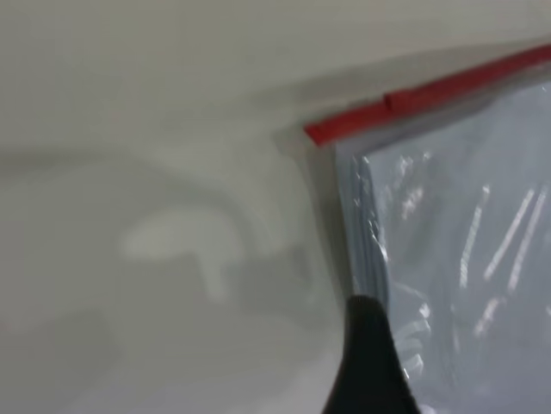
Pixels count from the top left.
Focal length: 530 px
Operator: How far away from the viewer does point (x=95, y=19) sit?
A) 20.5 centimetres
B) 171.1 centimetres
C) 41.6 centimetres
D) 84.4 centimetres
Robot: A
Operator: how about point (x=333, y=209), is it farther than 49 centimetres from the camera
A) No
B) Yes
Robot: A
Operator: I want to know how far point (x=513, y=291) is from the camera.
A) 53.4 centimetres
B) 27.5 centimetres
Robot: B
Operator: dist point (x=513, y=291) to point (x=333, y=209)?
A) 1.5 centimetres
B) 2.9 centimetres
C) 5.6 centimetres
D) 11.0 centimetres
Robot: D
